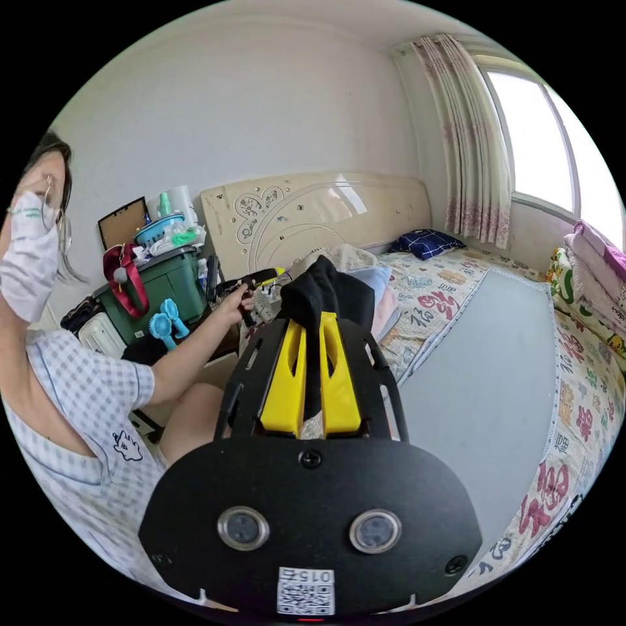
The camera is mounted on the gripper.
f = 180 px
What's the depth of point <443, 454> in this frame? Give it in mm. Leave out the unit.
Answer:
272
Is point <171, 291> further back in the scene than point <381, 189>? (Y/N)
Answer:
N
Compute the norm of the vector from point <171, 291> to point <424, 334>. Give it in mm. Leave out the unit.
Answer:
1098
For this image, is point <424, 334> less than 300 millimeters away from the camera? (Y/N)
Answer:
N
